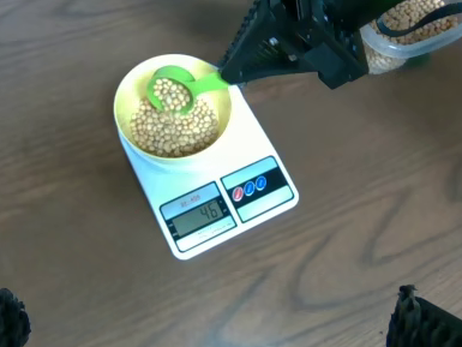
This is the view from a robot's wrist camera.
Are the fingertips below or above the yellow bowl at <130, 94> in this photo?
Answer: below
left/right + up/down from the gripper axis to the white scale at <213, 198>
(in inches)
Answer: right 0.1 in and down 5.1 in
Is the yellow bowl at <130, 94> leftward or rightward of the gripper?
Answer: left
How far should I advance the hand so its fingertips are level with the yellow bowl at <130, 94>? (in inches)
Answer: about 13.1 in
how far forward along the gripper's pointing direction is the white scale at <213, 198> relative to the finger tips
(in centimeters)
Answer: about 29.9 cm
